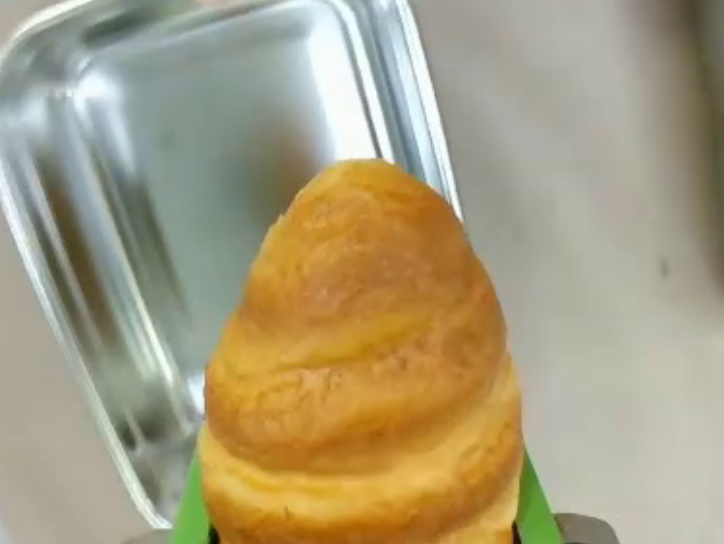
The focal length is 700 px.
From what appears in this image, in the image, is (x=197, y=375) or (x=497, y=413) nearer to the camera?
(x=497, y=413)

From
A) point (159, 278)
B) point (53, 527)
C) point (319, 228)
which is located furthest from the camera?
point (53, 527)

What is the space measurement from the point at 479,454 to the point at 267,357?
3.5 centimetres

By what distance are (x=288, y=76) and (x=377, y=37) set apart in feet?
0.116

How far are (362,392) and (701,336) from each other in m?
0.242

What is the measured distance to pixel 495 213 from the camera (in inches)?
10.25

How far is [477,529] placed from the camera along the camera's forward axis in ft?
0.337

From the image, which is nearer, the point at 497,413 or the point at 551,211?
the point at 497,413

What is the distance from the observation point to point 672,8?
0.780ft

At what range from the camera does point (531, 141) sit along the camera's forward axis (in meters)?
0.253

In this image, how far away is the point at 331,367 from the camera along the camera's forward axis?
0.317 ft

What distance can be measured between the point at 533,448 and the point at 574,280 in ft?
0.258

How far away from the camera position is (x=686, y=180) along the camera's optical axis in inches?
10.29

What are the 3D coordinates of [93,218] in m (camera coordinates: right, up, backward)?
(-0.096, 0.020, -0.239)

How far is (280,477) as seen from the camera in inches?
3.98

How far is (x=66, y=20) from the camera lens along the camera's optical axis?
17.7 centimetres

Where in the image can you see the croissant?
(362, 438)

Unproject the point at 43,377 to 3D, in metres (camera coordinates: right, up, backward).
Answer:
(-0.131, -0.043, -0.267)
